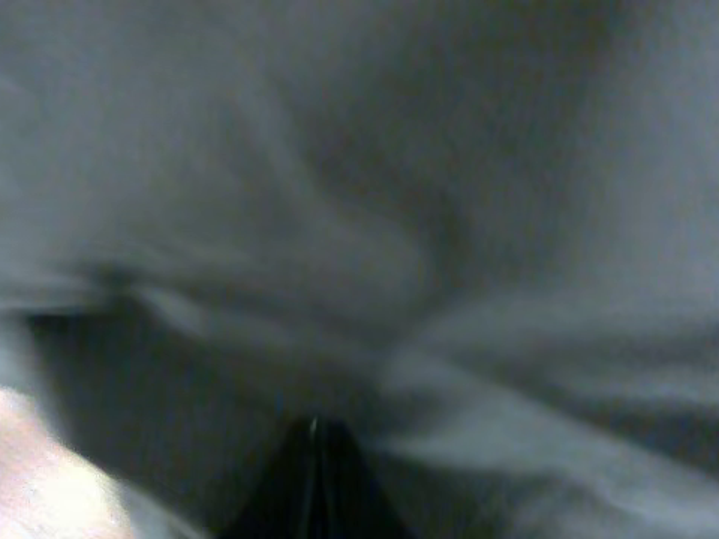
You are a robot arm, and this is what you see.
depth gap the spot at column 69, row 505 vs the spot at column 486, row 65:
8 centimeters
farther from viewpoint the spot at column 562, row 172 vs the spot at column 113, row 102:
the spot at column 113, row 102
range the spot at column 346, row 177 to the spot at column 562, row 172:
5 centimeters
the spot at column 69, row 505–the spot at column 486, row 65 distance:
21 centimeters
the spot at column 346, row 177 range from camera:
12 centimeters
